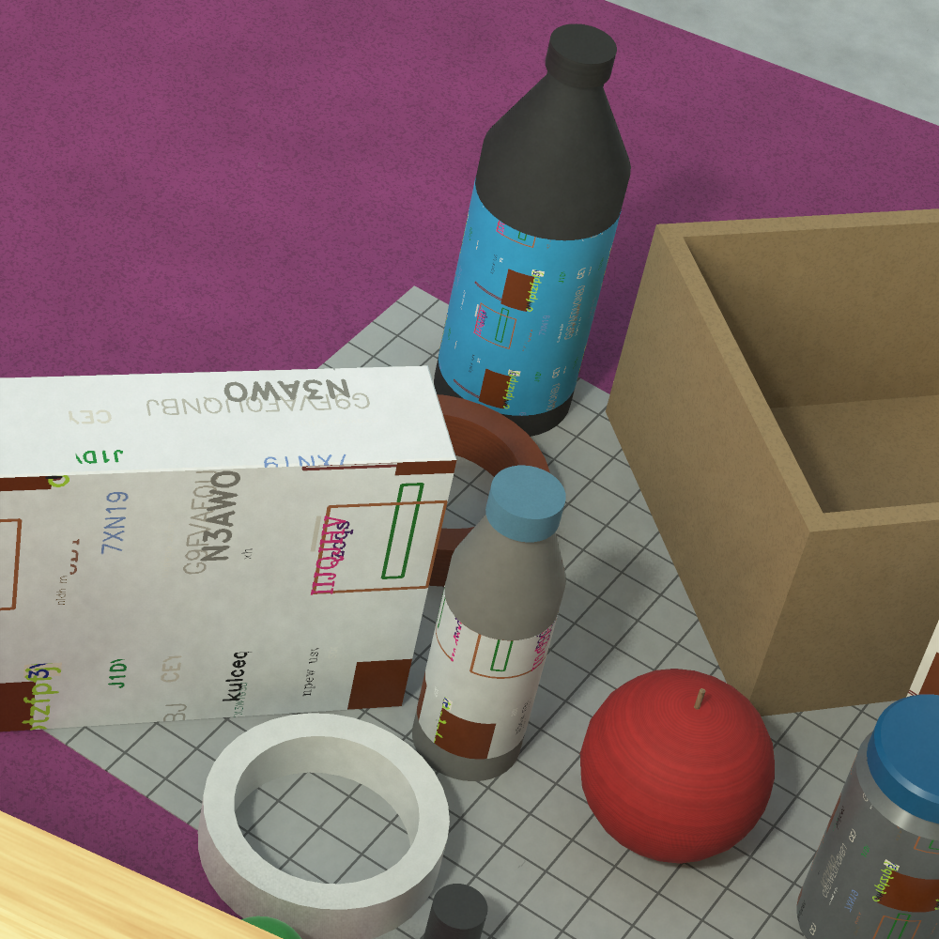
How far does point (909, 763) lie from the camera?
1027mm

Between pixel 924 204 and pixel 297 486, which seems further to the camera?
pixel 924 204

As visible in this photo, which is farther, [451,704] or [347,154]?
[347,154]

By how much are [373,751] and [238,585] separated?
3.67 inches

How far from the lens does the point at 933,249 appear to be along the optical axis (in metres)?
1.293

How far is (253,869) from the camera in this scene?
1.060m

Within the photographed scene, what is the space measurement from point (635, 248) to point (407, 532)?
0.384 metres

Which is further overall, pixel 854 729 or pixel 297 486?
pixel 854 729

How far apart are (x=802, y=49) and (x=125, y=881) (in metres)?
2.582

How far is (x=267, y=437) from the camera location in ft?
3.451

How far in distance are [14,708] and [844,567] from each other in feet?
1.160

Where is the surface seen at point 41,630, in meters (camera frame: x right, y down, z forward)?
(-0.173, 0.065, 1.079)

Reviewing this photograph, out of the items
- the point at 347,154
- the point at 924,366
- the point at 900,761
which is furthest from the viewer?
the point at 347,154

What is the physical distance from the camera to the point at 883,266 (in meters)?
1.292

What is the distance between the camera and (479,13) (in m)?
1.557

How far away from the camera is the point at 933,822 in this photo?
1.025m

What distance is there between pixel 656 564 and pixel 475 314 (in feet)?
0.477

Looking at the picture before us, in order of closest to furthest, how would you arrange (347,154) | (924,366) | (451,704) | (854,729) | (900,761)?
(900,761) → (451,704) → (854,729) → (924,366) → (347,154)

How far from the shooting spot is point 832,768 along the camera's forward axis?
1181 millimetres

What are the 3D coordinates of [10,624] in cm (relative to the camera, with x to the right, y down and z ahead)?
(-18.4, 6.2, 107.3)

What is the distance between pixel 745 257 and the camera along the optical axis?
126.1 cm

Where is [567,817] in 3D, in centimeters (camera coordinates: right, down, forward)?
(4.2, 14.8, 113.6)

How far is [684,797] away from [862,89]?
6.540 ft
